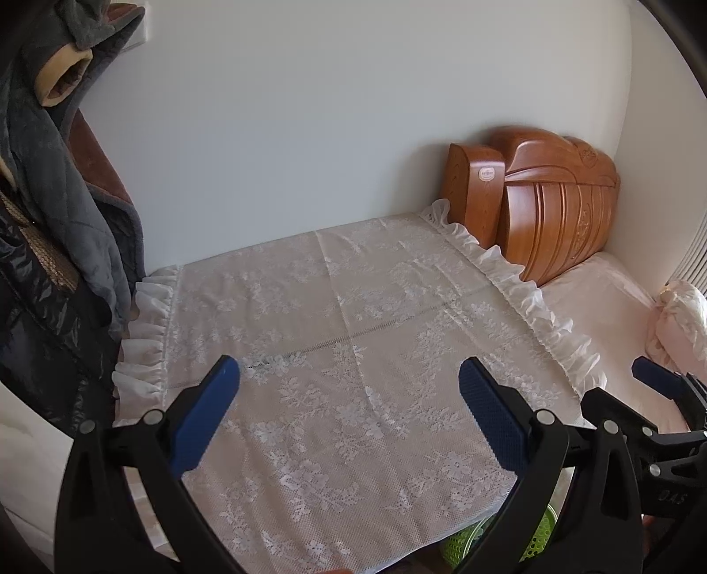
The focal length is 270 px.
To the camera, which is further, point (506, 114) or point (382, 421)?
point (506, 114)

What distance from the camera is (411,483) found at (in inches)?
9.30

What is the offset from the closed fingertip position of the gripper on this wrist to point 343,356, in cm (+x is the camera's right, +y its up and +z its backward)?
(-0.6, -5.8, -22.9)

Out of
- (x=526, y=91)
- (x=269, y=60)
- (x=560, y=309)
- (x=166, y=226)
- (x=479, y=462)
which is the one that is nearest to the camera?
(x=479, y=462)

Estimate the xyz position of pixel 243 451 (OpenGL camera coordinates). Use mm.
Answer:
(-122, -191, -257)

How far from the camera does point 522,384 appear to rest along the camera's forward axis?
1.033ft

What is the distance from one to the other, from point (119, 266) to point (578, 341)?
2.584 ft

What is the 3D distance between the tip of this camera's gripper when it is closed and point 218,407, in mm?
66

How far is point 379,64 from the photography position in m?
0.40

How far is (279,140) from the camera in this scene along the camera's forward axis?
0.45 m

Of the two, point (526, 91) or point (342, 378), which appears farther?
point (526, 91)

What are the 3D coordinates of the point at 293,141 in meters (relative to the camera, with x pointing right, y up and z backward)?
(-0.104, 0.277, -0.457)

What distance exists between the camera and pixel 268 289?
0.45m

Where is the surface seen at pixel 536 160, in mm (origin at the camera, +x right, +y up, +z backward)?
(530, 357, -568)

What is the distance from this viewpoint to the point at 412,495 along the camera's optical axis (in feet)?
0.74

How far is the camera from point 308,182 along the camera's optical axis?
519mm

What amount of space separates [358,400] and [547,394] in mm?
282

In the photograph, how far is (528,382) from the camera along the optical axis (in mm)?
317

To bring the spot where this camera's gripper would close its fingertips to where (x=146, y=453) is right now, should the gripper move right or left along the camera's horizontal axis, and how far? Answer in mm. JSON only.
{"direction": "left", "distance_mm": 54}

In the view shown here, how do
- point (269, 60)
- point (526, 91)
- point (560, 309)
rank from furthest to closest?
1. point (560, 309)
2. point (526, 91)
3. point (269, 60)

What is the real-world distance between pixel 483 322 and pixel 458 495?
27.0 centimetres

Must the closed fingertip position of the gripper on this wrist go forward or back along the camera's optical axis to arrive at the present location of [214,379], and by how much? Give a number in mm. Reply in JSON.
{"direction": "back", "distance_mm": 40}

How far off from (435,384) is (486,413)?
0.27m

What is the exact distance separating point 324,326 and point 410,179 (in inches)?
16.13

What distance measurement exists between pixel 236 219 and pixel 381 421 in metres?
0.45

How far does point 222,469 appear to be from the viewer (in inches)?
9.33

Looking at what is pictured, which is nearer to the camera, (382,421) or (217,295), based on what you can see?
(382,421)
